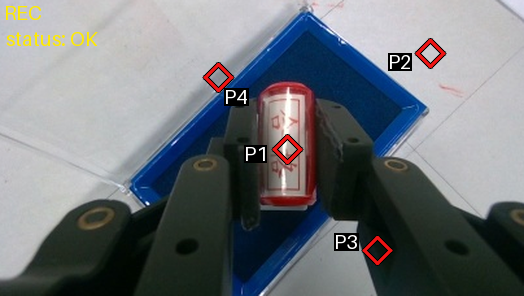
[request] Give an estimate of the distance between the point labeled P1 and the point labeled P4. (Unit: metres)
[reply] 0.083
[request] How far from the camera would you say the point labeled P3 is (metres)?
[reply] 0.074
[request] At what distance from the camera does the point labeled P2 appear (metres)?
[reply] 0.163
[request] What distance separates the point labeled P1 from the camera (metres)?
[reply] 0.104
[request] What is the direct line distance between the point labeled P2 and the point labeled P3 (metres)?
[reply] 0.138
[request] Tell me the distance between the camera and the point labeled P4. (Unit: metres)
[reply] 0.166
